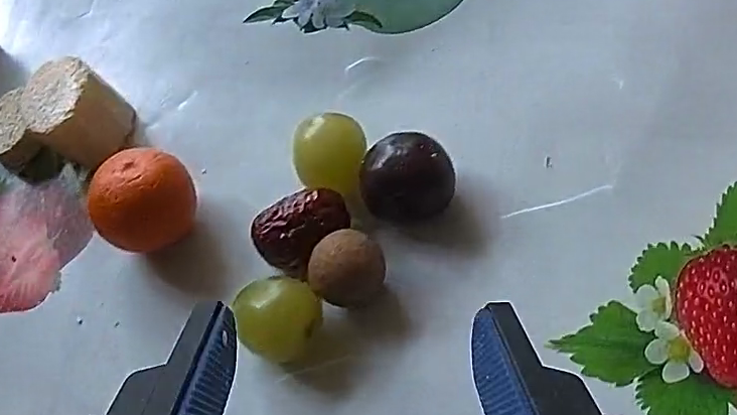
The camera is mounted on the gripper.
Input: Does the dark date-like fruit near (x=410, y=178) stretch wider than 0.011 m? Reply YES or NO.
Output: YES
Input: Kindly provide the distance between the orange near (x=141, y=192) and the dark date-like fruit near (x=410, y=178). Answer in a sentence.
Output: In the real scene, the orange near (x=141, y=192) and the dark date-like fruit near (x=410, y=178) are separated by 0.080 m, point to point.
